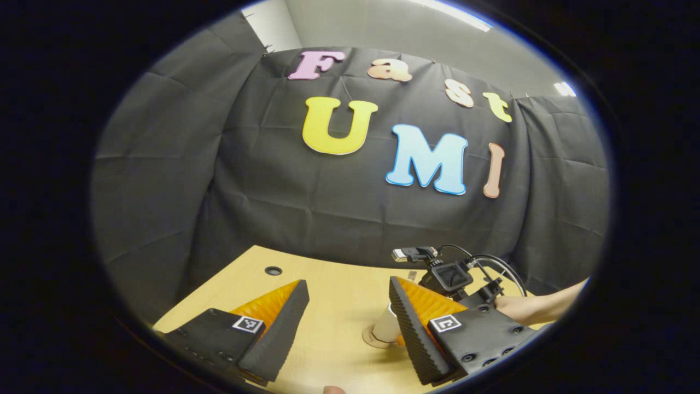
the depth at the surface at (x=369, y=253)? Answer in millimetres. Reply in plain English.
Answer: The surface at (x=369, y=253) appears at a camera distance of 808 millimetres.
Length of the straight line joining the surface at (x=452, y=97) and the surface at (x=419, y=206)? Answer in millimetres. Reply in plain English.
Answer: The distance of the surface at (x=452, y=97) from the surface at (x=419, y=206) is about 808 millimetres.
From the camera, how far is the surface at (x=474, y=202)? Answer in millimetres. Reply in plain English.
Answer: Seen from the camera, the surface at (x=474, y=202) lies at a depth of 787 millimetres.
